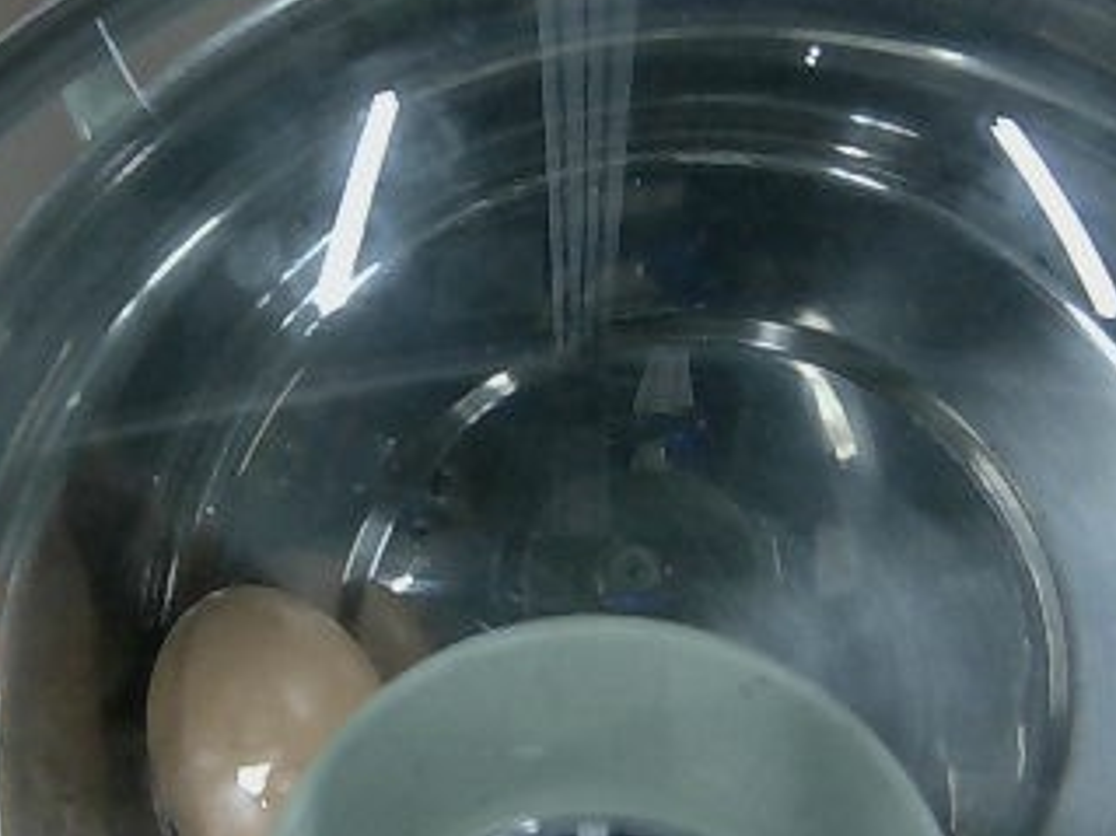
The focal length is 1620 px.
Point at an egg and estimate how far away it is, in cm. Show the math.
Position in the image: (253, 687)
Edge pixels: (170, 824), (309, 606)
Span in pixels = √((309 - 170)² + (824 - 606)²) = 259 px
Real span ≈ 4.3 cm
Distance = focal length · real span / span in pixels = 1620 · 4.3 / 259 = 26.9 cm
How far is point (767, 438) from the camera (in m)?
0.289
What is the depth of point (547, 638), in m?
0.164
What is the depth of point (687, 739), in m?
0.157
